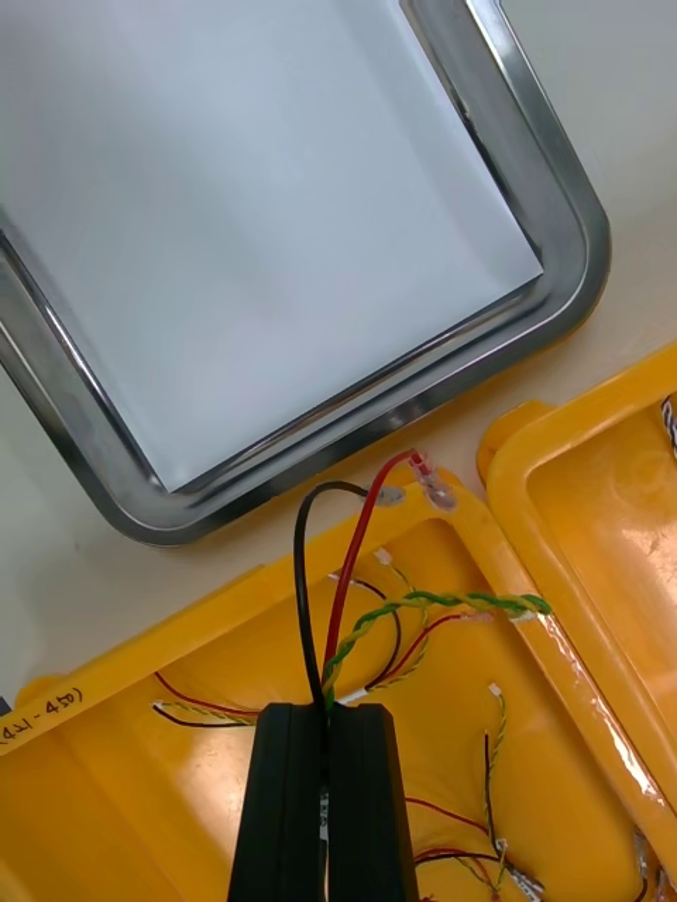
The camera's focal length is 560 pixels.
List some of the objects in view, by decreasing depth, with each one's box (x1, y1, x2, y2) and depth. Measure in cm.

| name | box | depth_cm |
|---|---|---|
| yellow plastic bin | [0, 485, 677, 902] | 33.2 |
| yellow plastic bin | [478, 345, 677, 817] | 27.0 |
| white paper sheet | [0, 0, 540, 489] | 26.0 |
| metal tray | [0, 0, 611, 545] | 21.6 |

